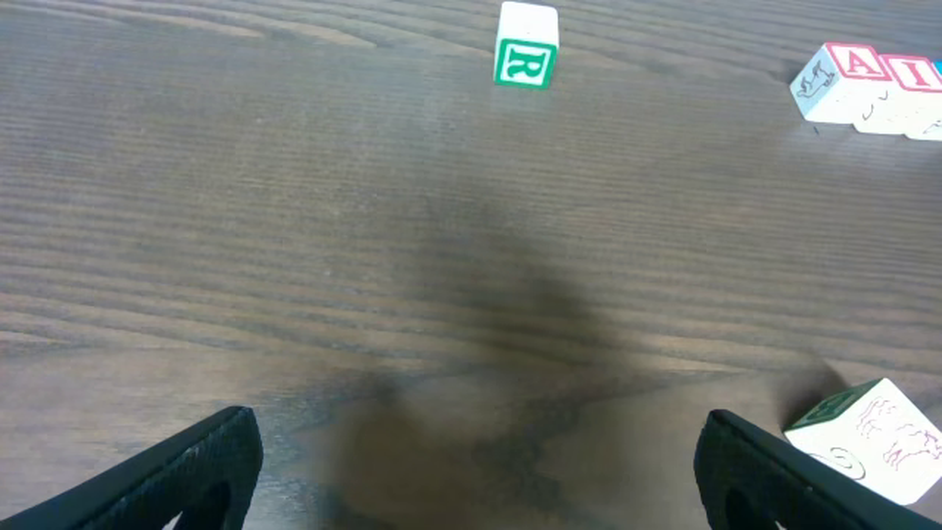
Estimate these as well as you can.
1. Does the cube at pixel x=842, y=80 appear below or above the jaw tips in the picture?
Above.
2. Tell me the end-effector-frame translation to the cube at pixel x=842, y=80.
Right 19.6 cm, up 5.0 cm, forward 19.9 cm.
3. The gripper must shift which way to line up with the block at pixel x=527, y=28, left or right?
Right.
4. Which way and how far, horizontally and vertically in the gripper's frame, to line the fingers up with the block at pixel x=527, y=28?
Right 2.7 cm, up 7.4 cm.
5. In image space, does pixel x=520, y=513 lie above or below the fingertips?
Below.
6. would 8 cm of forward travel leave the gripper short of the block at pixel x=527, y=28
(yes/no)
Yes.
